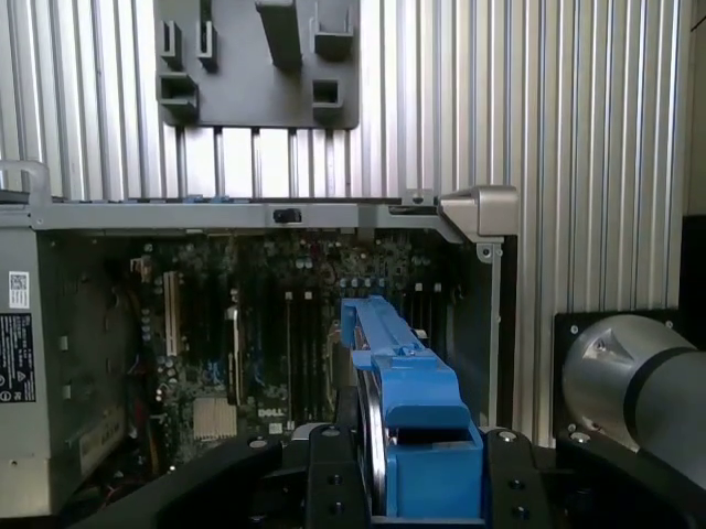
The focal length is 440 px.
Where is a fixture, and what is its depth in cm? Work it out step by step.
Location: (259, 66)
Opposite edges: (157, 65), (359, 65)
Size in pixels = 359 - 157 = 202 px
True size ≈ 20.8 cm
Distance = focal length × true size / size in pixels = 440 × 20.8 / 202 = 45.3 cm
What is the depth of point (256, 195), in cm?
46.8
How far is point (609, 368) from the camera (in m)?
0.466
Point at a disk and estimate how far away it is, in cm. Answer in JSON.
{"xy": [399, 369], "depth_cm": 12.9}
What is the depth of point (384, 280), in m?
0.466
